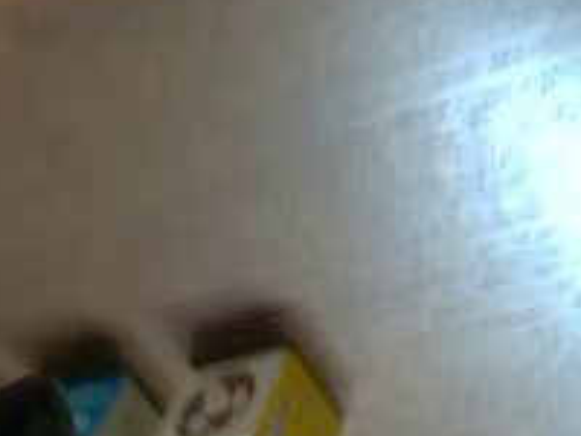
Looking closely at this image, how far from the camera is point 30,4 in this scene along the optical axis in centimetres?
20.8

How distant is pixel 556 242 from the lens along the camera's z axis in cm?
20.4

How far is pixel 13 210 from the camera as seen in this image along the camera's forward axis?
245 mm

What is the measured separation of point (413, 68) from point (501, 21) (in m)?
0.021

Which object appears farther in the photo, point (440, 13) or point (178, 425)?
point (178, 425)

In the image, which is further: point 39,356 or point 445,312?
point 39,356

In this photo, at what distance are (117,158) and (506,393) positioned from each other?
108mm

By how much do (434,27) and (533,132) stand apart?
30 millimetres

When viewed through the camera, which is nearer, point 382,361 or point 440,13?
point 440,13

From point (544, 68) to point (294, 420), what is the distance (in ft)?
0.356

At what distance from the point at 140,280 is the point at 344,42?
0.088 m

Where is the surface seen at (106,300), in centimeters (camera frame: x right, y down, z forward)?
(-4.3, 1.9, 25.4)

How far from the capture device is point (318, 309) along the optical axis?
0.236 metres

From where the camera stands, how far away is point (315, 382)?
0.825 feet

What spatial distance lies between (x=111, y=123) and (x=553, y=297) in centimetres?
10.6

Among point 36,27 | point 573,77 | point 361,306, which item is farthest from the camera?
point 361,306

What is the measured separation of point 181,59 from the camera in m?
0.205

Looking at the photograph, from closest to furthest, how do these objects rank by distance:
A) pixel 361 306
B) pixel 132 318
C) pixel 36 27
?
pixel 36 27, pixel 361 306, pixel 132 318

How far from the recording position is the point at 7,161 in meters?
0.236

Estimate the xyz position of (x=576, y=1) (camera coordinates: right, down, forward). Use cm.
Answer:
(5.3, -4.0, 16.9)

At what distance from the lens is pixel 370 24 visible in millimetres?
186

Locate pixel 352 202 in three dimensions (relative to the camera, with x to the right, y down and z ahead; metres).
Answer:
(0.015, -0.004, 0.214)

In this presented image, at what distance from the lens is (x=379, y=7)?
18.3 centimetres
